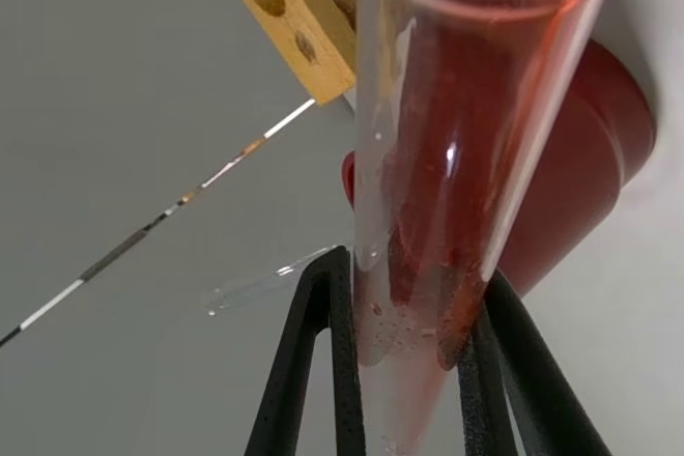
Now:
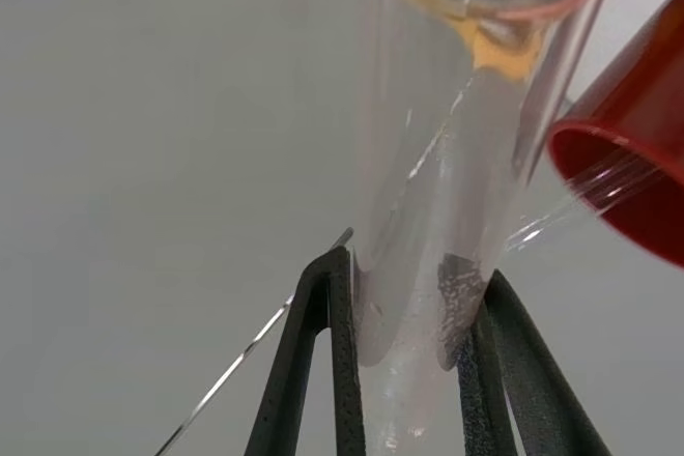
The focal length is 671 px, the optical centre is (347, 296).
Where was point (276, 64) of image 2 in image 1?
[94, 40]
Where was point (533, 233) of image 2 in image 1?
hidden
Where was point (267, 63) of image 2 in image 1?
[85, 37]
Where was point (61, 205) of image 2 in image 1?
out of view
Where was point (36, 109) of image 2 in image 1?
out of view
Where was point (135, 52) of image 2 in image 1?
out of view
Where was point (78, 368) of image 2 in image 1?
out of view
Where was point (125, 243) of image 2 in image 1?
out of view
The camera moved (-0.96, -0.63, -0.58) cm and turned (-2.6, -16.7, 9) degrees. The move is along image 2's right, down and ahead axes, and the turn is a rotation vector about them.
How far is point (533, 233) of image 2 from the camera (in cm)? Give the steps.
Match in image 1: hidden, so can't triangulate
Depth by eye ~ 44.2 cm
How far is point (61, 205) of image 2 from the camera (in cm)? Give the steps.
Match in image 1: out of view, so can't triangulate
Depth by eye ~ 40.8 cm
